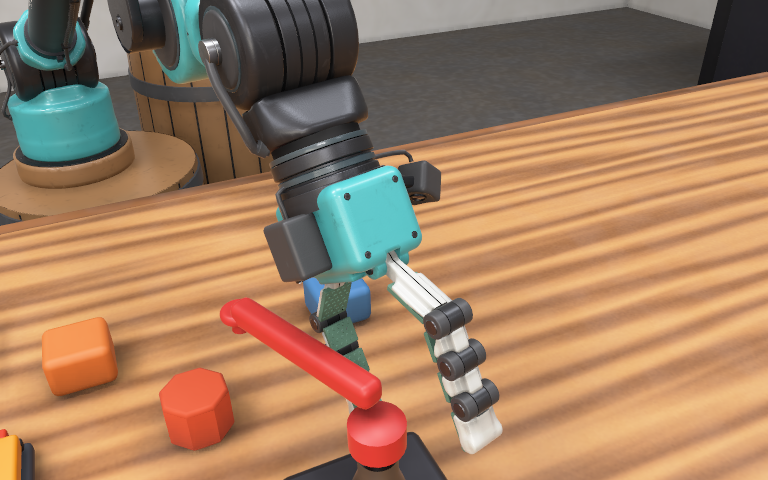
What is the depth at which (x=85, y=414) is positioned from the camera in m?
0.597

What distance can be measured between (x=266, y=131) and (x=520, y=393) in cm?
37.4

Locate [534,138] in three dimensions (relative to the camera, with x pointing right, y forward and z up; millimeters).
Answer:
(260, 1126, 176)

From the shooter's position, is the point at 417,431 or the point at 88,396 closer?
the point at 417,431

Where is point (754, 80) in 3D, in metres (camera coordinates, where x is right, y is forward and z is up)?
(0.781, 1.372, 0.336)

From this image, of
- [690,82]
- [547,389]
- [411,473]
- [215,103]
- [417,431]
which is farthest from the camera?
[690,82]

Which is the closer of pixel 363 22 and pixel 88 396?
pixel 88 396

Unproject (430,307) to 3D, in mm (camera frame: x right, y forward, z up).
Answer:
(25, 349, -36)

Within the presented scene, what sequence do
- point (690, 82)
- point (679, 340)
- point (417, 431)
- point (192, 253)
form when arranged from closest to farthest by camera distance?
point (417, 431)
point (679, 340)
point (192, 253)
point (690, 82)

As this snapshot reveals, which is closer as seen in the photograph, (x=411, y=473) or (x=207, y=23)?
(x=207, y=23)

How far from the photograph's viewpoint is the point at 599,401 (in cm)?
60.1

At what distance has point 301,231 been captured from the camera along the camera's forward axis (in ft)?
1.207

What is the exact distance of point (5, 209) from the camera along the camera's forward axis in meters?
1.066

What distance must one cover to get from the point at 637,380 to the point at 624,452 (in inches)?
3.70

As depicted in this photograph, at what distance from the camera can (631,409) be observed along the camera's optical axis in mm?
592

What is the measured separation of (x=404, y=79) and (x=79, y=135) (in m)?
3.025

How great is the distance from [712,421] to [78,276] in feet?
2.309

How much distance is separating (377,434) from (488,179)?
2.200ft

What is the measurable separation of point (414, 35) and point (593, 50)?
1.283m

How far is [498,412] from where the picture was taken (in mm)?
591

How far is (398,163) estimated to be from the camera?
3.439ft

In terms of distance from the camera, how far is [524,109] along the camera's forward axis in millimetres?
3488

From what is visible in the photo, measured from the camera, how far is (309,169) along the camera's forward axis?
1.208ft
